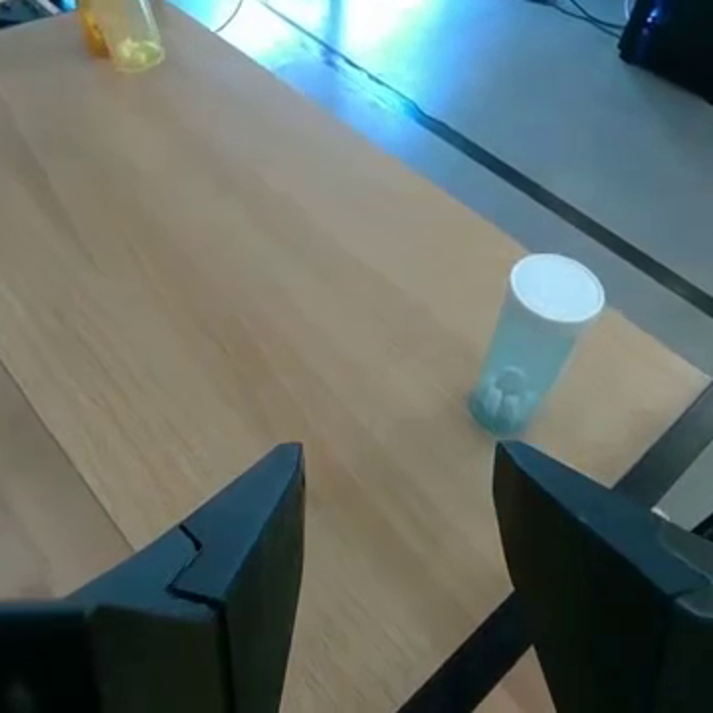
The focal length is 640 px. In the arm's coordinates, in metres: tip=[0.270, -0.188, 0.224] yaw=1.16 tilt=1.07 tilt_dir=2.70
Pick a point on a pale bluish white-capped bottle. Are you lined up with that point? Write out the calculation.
Pale bluish white-capped bottle: at (535, 345)
Where the gripper would land if lowered vertically: (369, 631)
Offset right in the image ≈ 0.044 m
Offset up in the image ≈ 0.063 m
Image right, in the arm's axes = (cos(yaw), sin(yaw)) = (cos(1.16), sin(1.16)) = (0.399, 0.917)
Image up, in the arm's axes = (-sin(yaw), cos(yaw)) = (-0.917, 0.399)
Move = offset right × image right + offset up × image up = 0.044 × (0.399, 0.917) + 0.063 × (-0.917, 0.399) = (-0.040, 0.065) m
New position = tip + move = (0.270, -0.188) + (-0.040, 0.065) = (0.230, -0.123) m
Length of the move = √((-0.040)² + 0.065²) = 0.076 m
Lined up (within 0.02 m)? 0.076 ≥ 0.02, so no
